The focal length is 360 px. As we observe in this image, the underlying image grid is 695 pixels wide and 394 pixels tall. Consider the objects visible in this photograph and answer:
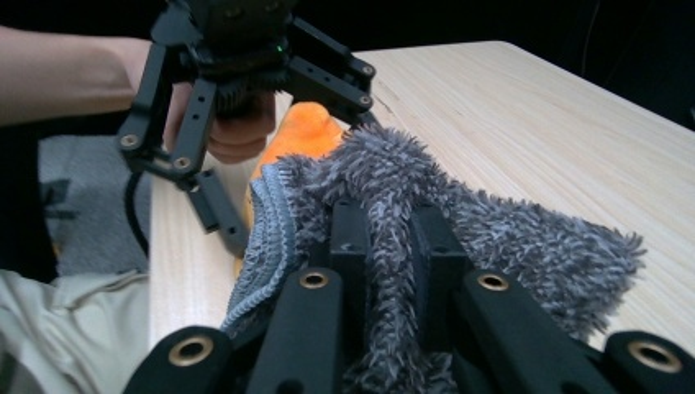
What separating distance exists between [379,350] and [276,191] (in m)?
0.044

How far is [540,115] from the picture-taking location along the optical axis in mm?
444

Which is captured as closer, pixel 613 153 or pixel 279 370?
pixel 279 370

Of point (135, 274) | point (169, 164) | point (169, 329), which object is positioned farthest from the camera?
point (135, 274)

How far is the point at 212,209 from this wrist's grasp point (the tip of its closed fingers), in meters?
0.075

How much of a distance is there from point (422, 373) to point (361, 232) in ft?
0.115

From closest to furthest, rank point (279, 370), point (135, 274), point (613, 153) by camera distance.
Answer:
point (279, 370)
point (135, 274)
point (613, 153)

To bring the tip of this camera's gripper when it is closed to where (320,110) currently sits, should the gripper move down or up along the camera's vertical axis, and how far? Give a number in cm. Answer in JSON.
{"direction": "up", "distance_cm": 5.1}

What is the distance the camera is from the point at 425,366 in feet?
0.266

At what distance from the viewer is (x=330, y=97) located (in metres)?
0.196

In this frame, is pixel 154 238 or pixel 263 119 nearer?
pixel 263 119

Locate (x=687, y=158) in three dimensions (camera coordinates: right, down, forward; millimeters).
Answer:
(369, -42, 384)

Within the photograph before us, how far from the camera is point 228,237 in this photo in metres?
0.145

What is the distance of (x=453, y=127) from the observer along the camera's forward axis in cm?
41.1

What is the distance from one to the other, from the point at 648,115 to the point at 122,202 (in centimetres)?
143.2

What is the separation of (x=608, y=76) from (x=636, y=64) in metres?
0.096

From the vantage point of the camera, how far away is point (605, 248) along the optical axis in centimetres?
9.0

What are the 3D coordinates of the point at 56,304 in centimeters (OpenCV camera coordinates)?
(-26.0, 9.6, 31.6)

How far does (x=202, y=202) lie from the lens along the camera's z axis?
0.152m

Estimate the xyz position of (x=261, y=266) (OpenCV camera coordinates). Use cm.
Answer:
(-2.1, 1.7, 8.7)

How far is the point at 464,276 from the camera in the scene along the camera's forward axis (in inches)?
2.83

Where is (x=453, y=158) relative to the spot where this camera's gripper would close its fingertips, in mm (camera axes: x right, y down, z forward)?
(99, -46, 249)

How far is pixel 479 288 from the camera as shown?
0.067 meters

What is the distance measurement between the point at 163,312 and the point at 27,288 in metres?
0.216

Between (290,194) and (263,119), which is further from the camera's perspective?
(263,119)

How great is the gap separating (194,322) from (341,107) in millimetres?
156

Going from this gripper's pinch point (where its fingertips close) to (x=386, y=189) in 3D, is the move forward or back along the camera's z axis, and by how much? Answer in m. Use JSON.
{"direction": "back", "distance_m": 0.022}
